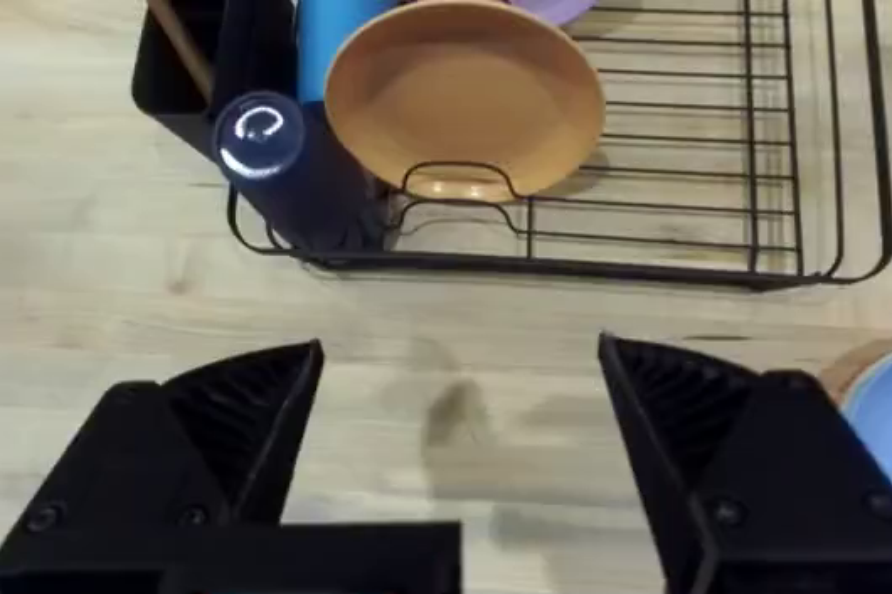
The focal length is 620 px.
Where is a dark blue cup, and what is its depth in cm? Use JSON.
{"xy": [288, 167], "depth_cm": 31.8}
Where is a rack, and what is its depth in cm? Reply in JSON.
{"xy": [704, 202], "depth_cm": 46.2}
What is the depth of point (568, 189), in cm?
47.2
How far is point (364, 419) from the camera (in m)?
0.444
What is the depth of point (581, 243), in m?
0.461
